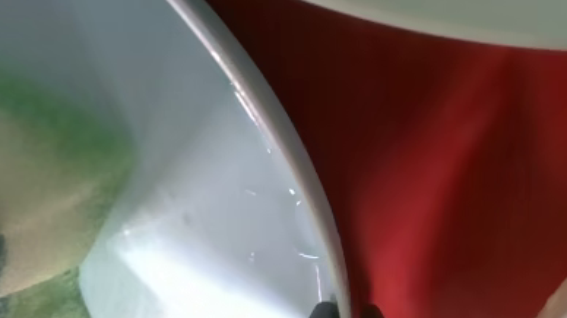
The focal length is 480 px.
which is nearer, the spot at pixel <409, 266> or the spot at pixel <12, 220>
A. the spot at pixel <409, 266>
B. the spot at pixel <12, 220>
A.
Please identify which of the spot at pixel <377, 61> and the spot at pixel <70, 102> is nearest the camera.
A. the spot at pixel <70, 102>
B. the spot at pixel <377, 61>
B.
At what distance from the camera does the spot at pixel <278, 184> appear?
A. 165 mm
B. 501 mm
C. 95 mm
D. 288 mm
C.
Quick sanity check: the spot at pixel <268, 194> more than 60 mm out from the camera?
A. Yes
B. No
A.
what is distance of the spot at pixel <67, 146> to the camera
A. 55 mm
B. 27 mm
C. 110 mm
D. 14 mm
C.
